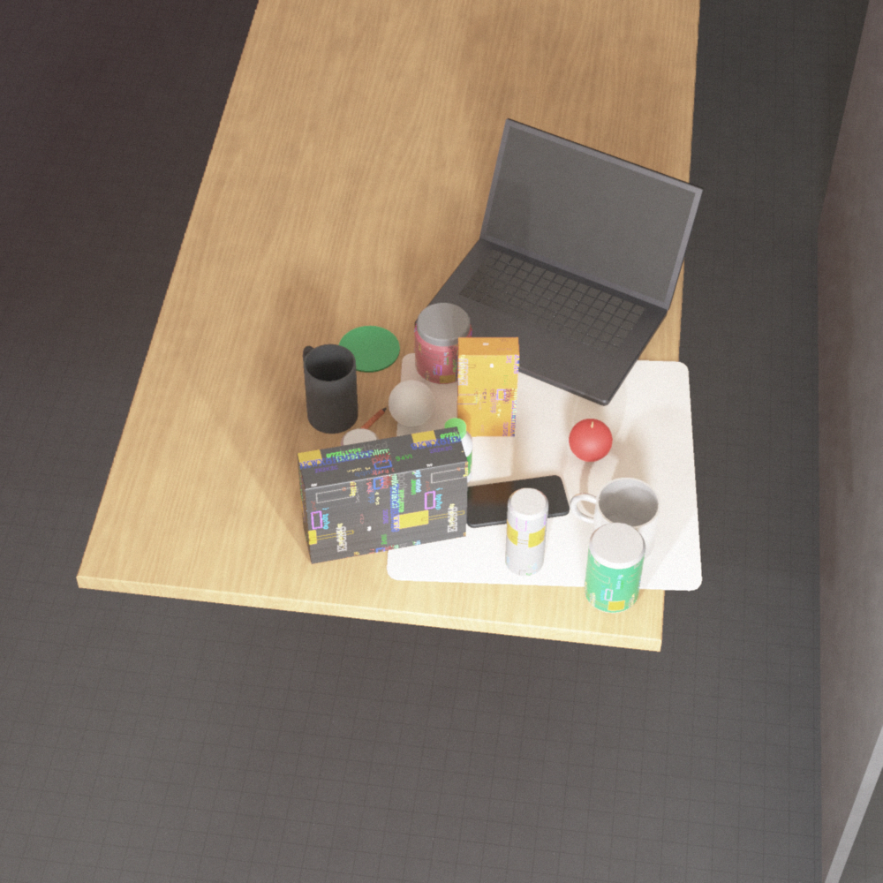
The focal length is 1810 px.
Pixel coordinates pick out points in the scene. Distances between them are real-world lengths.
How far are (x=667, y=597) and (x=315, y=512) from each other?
1011 millimetres

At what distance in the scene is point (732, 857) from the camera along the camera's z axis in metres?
2.880

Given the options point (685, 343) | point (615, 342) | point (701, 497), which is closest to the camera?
point (615, 342)

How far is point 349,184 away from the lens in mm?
2962

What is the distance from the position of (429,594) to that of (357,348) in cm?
46.1

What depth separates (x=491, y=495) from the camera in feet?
8.321

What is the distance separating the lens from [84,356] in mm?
3564

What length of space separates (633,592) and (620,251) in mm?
613

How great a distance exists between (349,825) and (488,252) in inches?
37.13

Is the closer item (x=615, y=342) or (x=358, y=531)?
(x=358, y=531)

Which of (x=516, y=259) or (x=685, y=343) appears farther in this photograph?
(x=685, y=343)

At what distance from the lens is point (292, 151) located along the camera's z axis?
301.4 centimetres

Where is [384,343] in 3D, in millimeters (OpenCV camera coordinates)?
(-86, -147, 2730)

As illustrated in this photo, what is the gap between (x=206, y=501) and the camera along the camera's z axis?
8.336ft

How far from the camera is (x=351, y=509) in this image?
2397 millimetres

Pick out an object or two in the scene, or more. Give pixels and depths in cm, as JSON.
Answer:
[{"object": "mug", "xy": [330, 388], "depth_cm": 254.4}, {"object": "box", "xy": [487, 385], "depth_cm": 252.9}]

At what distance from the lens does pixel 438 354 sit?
2.624 meters

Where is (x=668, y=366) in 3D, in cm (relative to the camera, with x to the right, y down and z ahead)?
(33.9, -11.1, 270.5)
